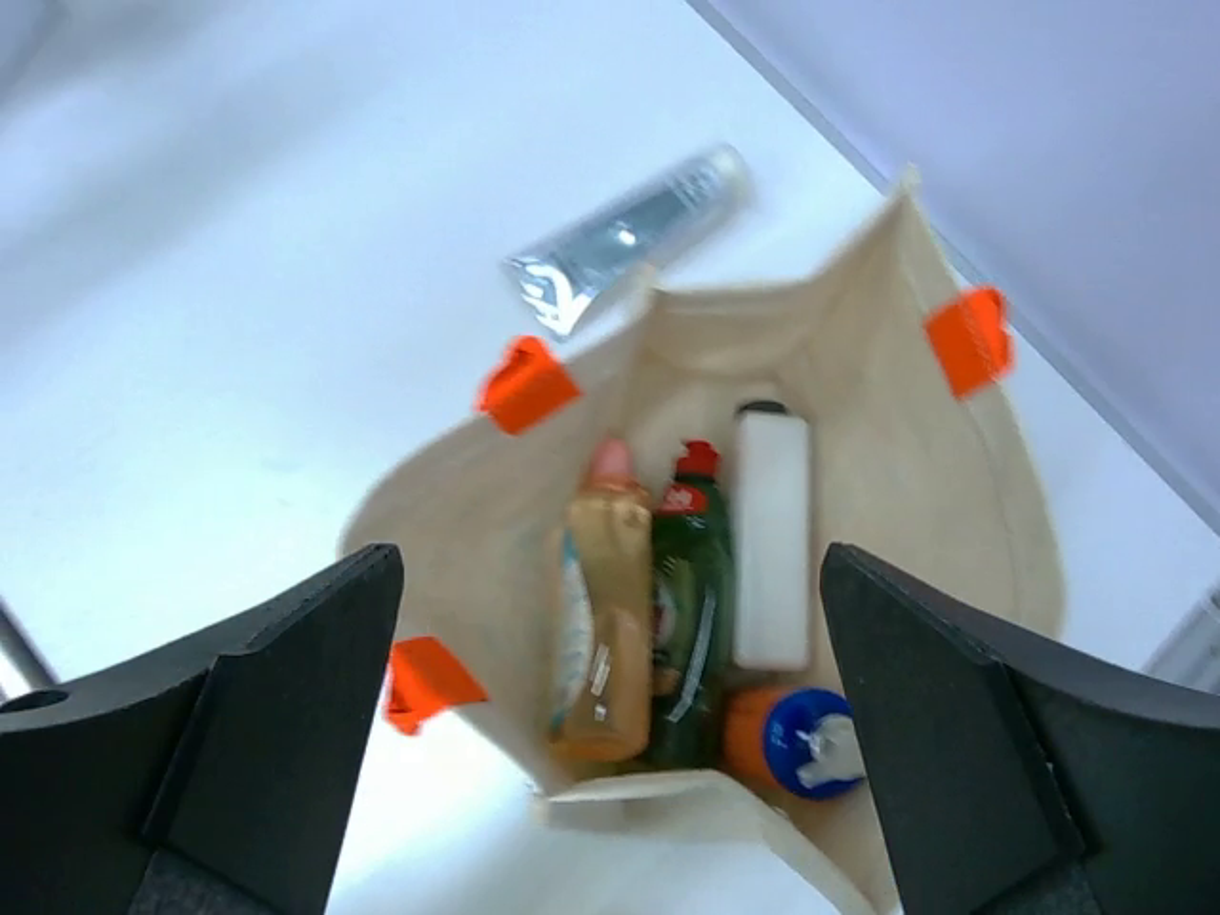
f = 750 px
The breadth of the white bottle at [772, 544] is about 1.8 in.
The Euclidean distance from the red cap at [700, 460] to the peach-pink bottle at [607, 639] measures 5.2 in.
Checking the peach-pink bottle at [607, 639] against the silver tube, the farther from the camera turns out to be the silver tube.
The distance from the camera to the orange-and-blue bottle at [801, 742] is 14.9 in.
